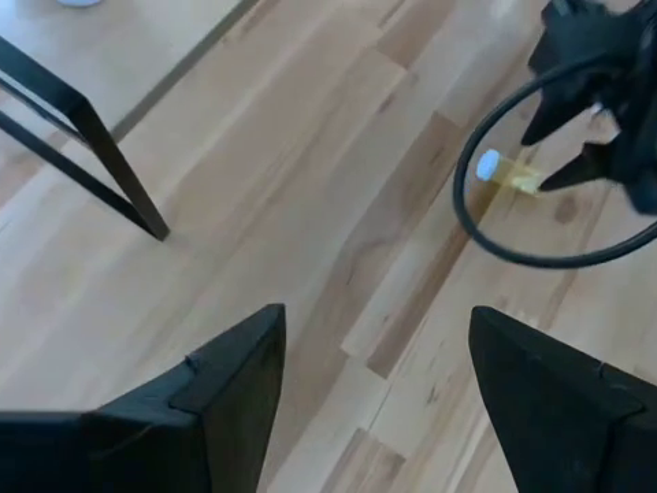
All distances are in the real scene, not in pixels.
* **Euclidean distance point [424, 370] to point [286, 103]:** 25.8 centimeters
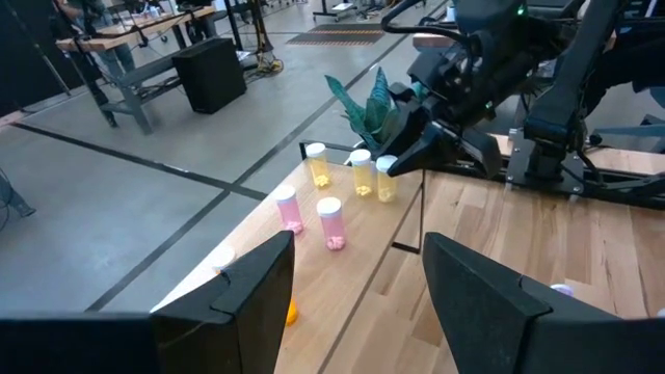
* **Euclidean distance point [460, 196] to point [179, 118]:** 327.8 centimeters
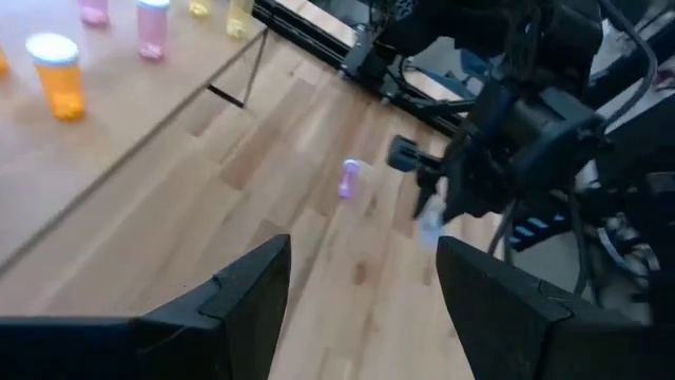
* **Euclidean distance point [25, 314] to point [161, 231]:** 13.7 centimeters
